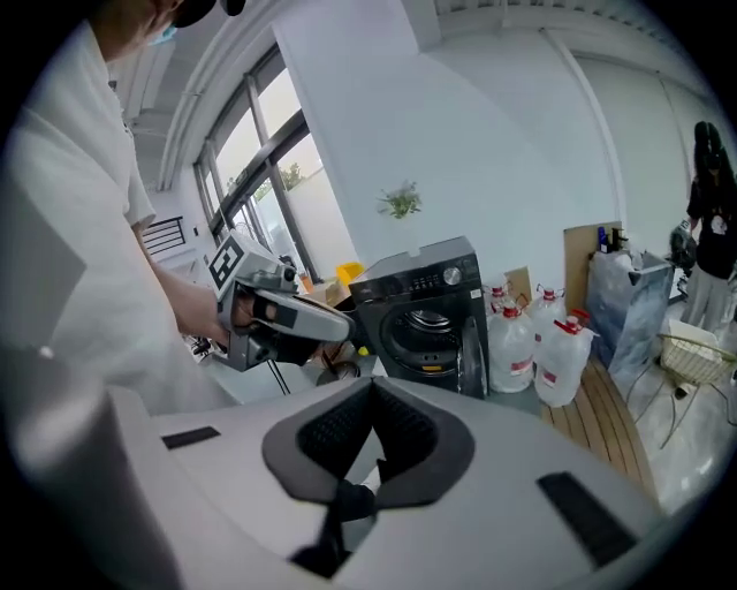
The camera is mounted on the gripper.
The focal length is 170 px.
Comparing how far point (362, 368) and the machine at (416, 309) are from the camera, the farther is point (362, 368).
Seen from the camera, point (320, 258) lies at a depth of 2.19 metres.
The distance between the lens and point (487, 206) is 1.03 metres.
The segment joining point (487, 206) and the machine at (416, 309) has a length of 0.97 metres.
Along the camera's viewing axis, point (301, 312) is 0.16 metres out.
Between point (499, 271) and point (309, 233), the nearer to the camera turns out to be point (499, 271).
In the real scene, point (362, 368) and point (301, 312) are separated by 1.50 metres, point to point.
